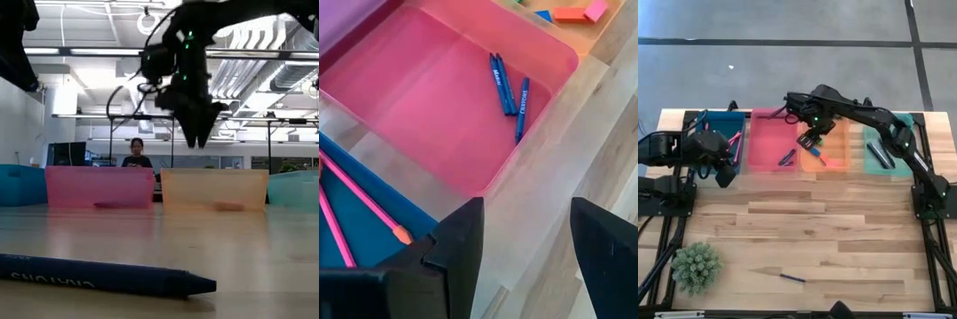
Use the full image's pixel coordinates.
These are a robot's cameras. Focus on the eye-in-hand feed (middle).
- the pencils @ x=330, y=217 L-R distance from jaws: 18.2 cm left.
- the pink bin @ x=424, y=97 approach depth from fingertips: 24.1 cm.
- Wrist camera up/down from the gripper's centerline toward the pink bin @ x=424, y=97: Up.
- the pencils @ x=330, y=217 depth (from camera): 27.7 cm.
- hand lateral shift for the pink bin @ x=424, y=97: 10.5 cm left.
- gripper-frame vertical shift to the pencils @ x=330, y=217: 9.0 cm down.
